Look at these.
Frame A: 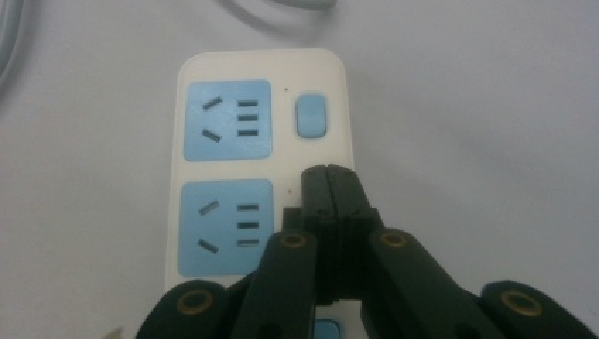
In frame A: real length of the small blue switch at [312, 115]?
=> 1.8 centimeters.
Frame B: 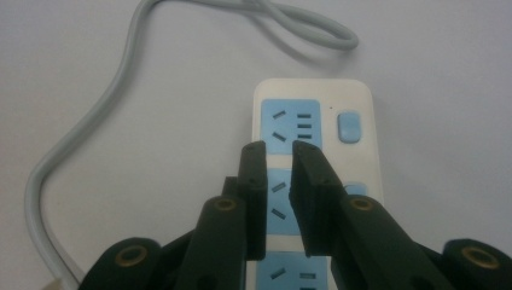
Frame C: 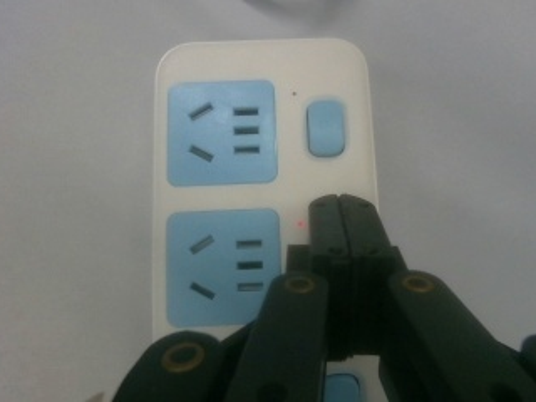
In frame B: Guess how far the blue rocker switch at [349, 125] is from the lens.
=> 14.7 centimeters.
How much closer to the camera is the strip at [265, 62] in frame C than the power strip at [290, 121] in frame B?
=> 3.1 centimeters.
